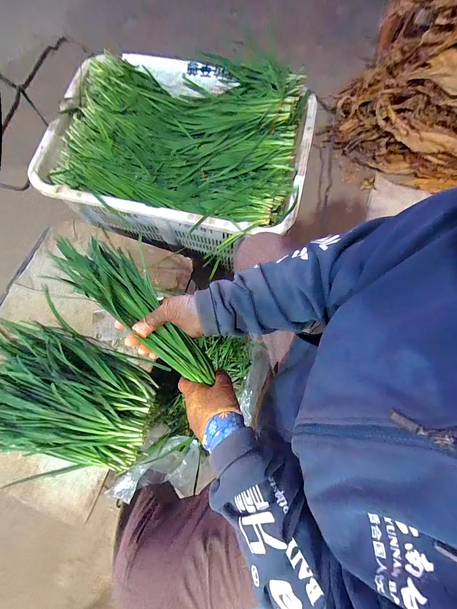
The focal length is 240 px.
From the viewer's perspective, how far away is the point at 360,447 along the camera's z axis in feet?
0.615

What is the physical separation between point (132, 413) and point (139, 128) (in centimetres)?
75.0

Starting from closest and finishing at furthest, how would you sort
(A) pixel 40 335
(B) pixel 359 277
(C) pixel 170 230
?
(B) pixel 359 277
(A) pixel 40 335
(C) pixel 170 230

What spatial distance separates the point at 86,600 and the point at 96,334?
0.808 meters

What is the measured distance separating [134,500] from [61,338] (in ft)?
1.324

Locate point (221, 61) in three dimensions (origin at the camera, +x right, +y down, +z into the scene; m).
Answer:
(-0.020, -0.676, 0.668)

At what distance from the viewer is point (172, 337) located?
37.1 centimetres

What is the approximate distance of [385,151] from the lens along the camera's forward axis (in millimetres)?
1003

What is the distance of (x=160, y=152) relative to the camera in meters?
0.702

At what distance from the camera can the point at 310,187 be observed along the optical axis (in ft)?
3.325

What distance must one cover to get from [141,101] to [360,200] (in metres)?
0.878

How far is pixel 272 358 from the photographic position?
0.494m

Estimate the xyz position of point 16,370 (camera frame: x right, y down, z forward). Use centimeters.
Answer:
(-43.5, 13.5, 49.3)

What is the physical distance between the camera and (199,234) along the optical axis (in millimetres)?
676

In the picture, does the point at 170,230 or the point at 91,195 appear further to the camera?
the point at 170,230

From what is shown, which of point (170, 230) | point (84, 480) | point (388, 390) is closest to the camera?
point (388, 390)

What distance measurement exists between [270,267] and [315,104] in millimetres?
603

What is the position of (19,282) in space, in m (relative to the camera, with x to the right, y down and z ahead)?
(-0.532, -0.056, 0.613)

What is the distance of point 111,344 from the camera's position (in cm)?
56.6

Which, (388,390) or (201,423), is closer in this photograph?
(388,390)

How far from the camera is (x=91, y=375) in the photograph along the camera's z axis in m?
0.505

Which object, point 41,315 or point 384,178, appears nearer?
point 41,315

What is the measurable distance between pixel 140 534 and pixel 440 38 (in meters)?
1.557
